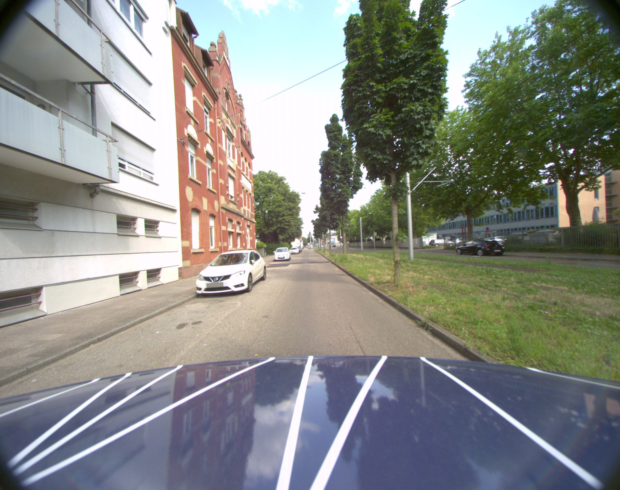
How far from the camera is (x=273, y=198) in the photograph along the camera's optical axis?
39638 mm

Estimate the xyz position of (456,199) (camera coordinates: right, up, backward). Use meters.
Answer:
(17.60, 5.80, -26.48)

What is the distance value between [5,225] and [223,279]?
4.74 m

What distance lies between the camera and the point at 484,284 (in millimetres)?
7300

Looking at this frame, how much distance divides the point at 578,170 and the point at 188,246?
2756cm

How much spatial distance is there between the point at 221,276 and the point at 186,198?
695 centimetres

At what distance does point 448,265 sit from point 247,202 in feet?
66.9

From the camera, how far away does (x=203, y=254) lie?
528 inches

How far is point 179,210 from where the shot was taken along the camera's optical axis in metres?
11.1

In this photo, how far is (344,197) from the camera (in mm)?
15486

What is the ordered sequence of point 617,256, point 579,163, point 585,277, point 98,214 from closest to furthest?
1. point 98,214
2. point 585,277
3. point 617,256
4. point 579,163

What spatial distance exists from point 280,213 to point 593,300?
1551 inches

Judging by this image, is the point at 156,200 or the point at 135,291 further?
the point at 156,200

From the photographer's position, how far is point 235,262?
33.8 feet

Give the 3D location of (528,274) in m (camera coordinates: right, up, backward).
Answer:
(8.95, -1.09, -8.98)

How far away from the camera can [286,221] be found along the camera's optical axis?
41894 mm

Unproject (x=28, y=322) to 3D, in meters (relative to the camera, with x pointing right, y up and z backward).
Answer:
(-6.52, -1.73, -5.02)

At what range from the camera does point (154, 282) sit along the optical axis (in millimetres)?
9330

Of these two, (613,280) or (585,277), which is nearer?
(613,280)

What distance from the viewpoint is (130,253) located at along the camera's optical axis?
7965mm

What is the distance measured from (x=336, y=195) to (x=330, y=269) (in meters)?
6.70

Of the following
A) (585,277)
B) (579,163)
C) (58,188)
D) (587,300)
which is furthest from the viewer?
(579,163)

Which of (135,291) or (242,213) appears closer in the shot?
(135,291)
